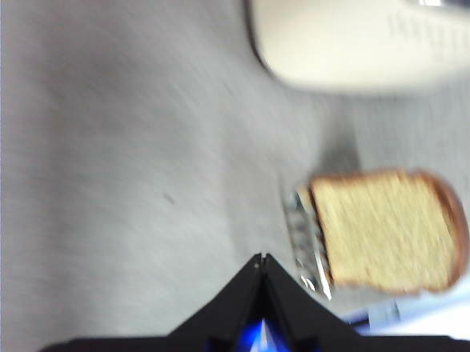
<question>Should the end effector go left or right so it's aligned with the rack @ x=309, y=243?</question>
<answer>Right</answer>
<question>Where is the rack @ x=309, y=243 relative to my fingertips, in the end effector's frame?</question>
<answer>1.9 inches right, then 4.1 inches down, then 8.2 inches forward</answer>
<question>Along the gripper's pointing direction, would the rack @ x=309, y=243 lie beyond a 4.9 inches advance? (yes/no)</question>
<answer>Yes</answer>
